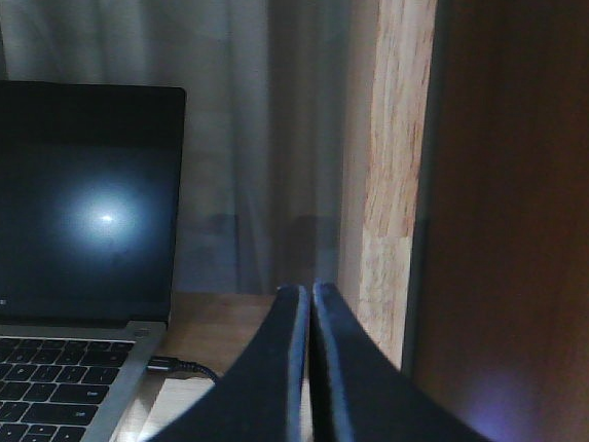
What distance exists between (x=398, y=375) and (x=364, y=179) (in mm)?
166

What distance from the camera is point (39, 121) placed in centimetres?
50.0

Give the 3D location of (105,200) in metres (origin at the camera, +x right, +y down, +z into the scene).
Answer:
(-0.179, -0.019, 0.488)

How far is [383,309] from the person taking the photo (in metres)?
0.270

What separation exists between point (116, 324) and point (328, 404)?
17.46 inches

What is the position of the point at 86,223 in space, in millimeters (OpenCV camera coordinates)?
(-193, 2, 484)

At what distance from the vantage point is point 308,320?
10.4 centimetres

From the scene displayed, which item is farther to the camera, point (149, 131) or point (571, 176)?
point (149, 131)

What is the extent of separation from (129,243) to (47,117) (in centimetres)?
14.9

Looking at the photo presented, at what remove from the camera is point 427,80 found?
216 millimetres

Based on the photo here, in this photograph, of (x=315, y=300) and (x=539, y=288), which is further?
(x=539, y=288)

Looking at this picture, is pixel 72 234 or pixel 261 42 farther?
pixel 261 42

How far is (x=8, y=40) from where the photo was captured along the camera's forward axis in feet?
1.893

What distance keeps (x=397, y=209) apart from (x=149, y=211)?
313 mm

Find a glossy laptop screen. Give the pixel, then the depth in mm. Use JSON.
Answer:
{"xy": [75, 201], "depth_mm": 485}

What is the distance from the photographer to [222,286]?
2.170 feet

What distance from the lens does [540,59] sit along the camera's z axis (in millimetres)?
372

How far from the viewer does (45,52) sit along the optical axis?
583 millimetres
